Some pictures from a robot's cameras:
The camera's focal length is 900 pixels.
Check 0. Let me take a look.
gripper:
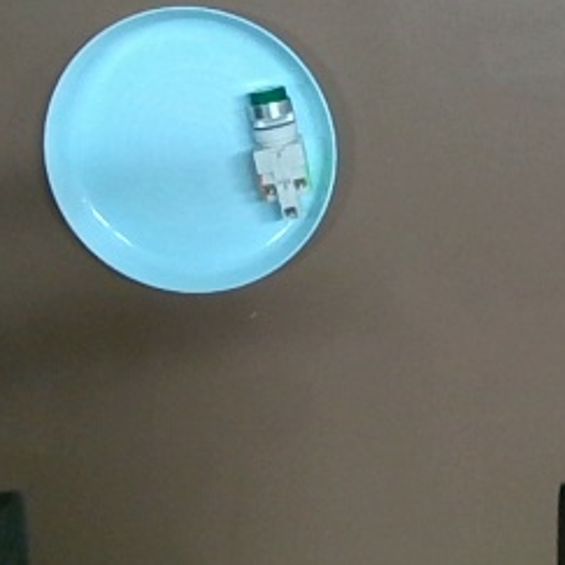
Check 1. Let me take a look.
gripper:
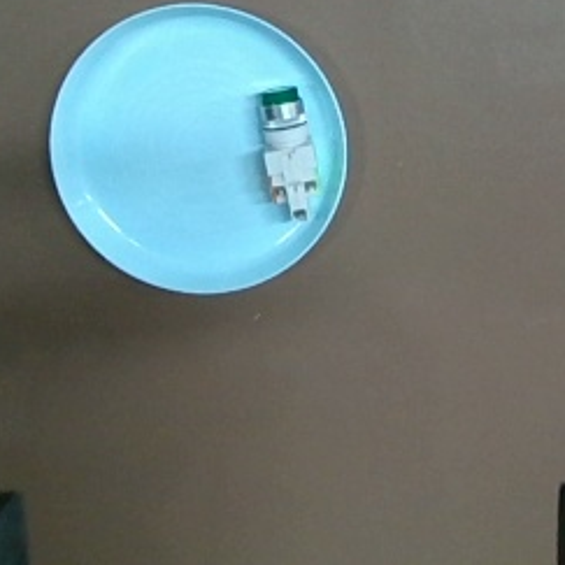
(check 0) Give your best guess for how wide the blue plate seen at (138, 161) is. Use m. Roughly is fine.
0.19 metres
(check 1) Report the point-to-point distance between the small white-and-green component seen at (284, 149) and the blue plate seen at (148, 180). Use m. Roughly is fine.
0.10 metres
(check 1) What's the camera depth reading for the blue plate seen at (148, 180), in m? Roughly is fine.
0.58 metres
